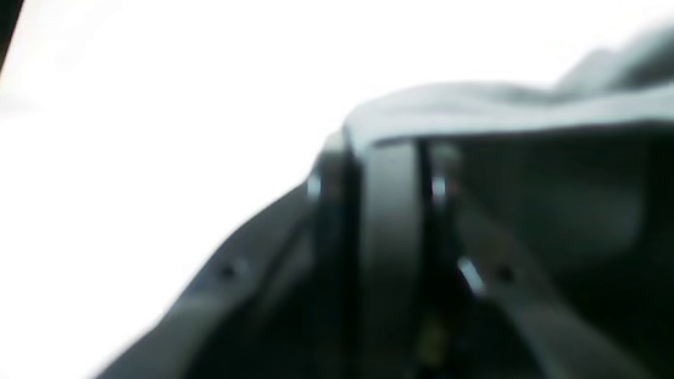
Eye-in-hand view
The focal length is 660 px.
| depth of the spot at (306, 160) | 43.8 centimetres |
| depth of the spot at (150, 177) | 51.0 centimetres |
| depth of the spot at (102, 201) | 52.1 centimetres |
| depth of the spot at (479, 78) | 40.4 centimetres |
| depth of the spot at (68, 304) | 47.2 centimetres |
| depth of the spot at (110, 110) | 59.5 centimetres |
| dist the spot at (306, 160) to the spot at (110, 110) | 24.3 centimetres |
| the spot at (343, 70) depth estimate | 47.2 centimetres |
